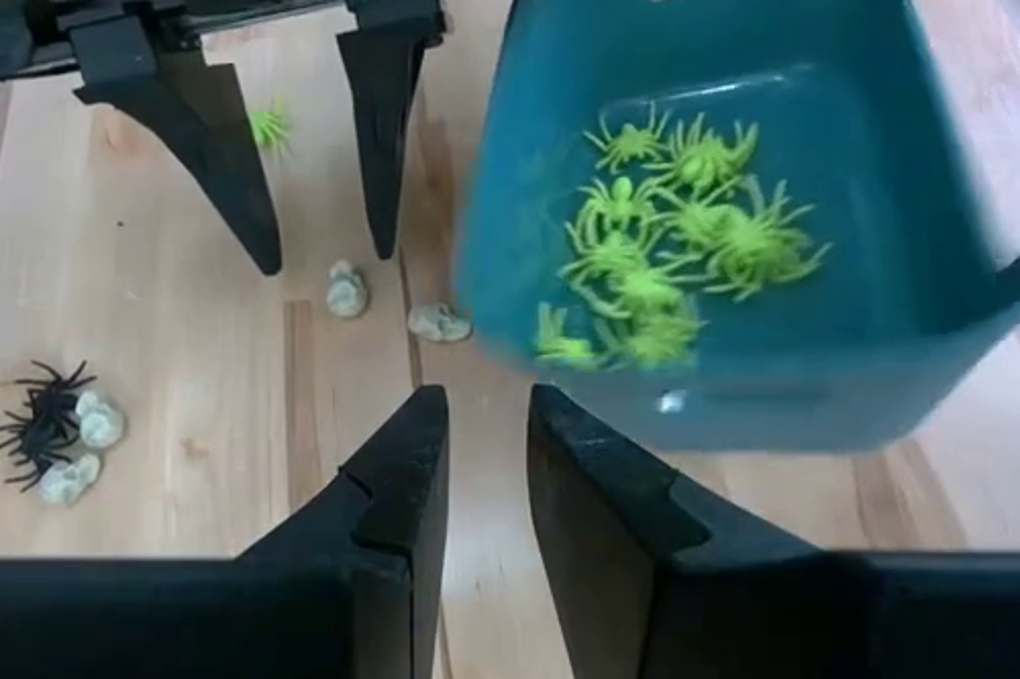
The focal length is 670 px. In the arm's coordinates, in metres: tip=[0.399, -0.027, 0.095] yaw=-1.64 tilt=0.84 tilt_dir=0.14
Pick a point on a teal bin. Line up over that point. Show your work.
Teal bin: at (788, 49)
Going straight down, the gripper lands at: (543, 514)
Offset right in the image ≈ 0.093 m
Offset up in the image ≈ 0.146 m
Image right, in the arm's axes = (cos(yaw), sin(yaw)) = (cos(-1.64), sin(-1.64)) = (-0.069, -0.998)
Image up, in the arm's axes = (-sin(yaw), cos(yaw)) = (0.998, -0.069)
Move = offset right × image right + offset up × image up = 0.093 × (-0.069, -0.998) + 0.146 × (0.998, -0.069) = (0.139, -0.103) m
Goal = tip + move = (0.399, -0.027) + (0.139, -0.103) = (0.538, -0.130) m
Distance to move = √(0.139² + (-0.103)²) = 0.173 m
Lined up to begin with (within 0.02 m)? 0.173 ≥ 0.02, so no
